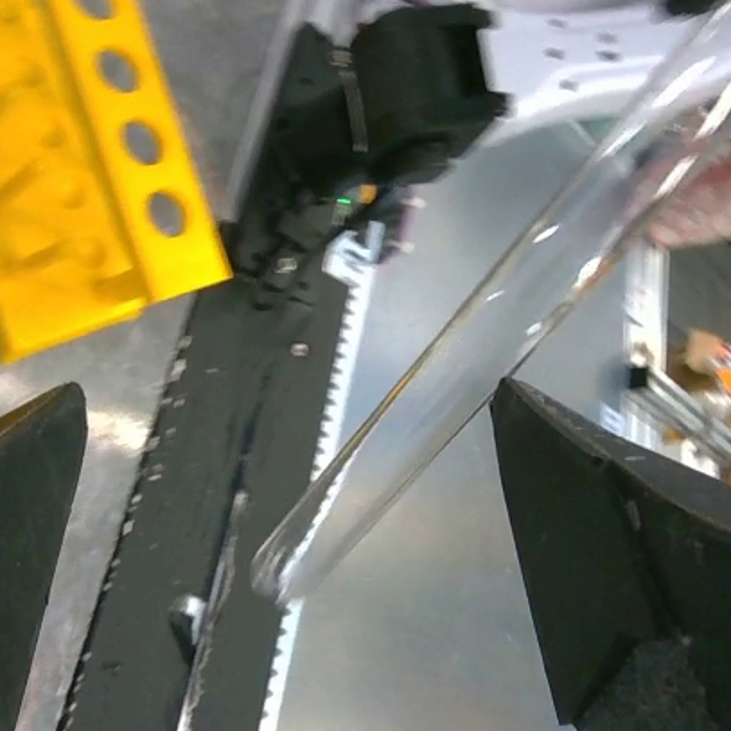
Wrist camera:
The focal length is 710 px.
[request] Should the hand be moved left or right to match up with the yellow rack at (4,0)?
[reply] left
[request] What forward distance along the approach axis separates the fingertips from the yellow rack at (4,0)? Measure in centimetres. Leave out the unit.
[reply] 25.6
